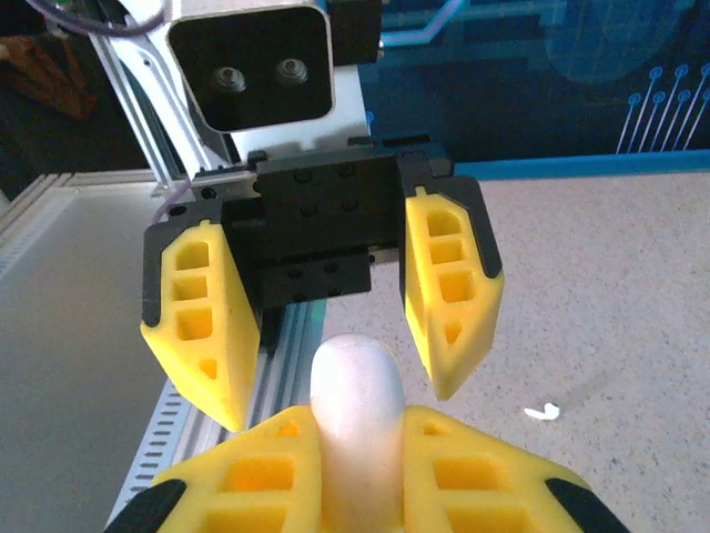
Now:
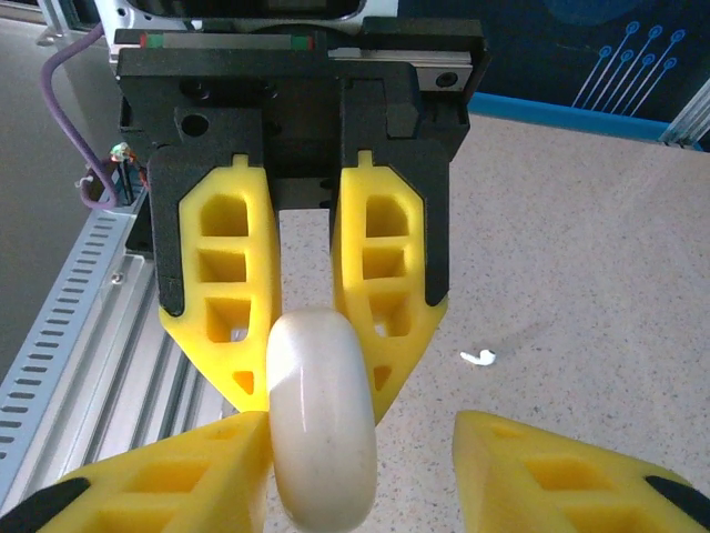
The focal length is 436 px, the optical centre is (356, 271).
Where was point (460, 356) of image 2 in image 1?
[525, 413]
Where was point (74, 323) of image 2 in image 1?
[181, 413]
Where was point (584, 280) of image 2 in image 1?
[651, 321]
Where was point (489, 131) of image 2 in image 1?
[532, 193]
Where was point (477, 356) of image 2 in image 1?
[542, 411]
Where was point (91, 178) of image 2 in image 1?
hidden
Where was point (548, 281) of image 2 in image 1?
[611, 328]
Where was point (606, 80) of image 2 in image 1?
[644, 123]
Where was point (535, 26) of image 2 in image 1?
[556, 93]
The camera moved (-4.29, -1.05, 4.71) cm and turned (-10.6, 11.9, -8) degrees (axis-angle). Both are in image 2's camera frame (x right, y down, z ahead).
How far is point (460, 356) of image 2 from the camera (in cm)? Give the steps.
Same point in image 1: (525, 413)
Lens distortion: small
Without the rotation = (525, 413) rotated by (10.6, -11.9, 8) degrees = (409, 337)
Disparity in x = 409 - 460 = -51 px
Pixels from centre = 409 - 356 = 53 px
Depth = (focal length * move right - pixels from centre * move ahead) / disparity = (436 * (-4.29) - 53 * 4.71) / (-51) = (-1870.44 - 249.63) / (-51) = -2120.07 / (-51) = 41.6 cm
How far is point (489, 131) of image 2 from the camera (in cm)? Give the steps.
Same point in image 1: (532, 193)
Lens distortion: small
Without the rotation = (532, 193) rotated by (10.6, -11.9, 8) degrees = (453, 133)
Disparity in x = 453 - 489 = -36 px
Pixels from centre = 453 - 356 = 97 px
Depth = (focal length * move right - pixels from centre * move ahead) / disparity = (436 * (-4.29) - 97 * 4.71) / (-36) = (-1870.44 - 456.87) / (-36) = -2327.31 / (-36) = 64.6 cm
